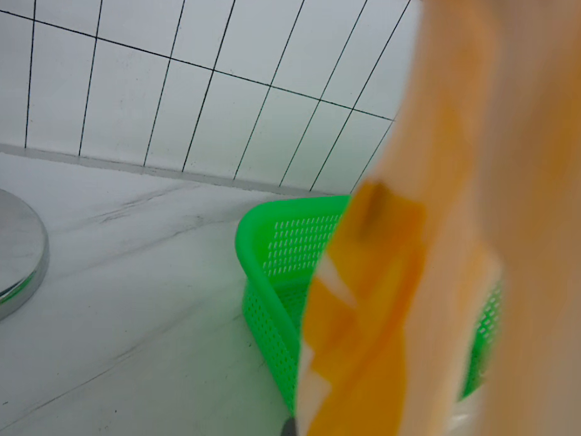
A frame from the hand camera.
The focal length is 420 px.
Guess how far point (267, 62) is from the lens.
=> 0.514 m.
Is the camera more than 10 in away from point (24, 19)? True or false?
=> True.
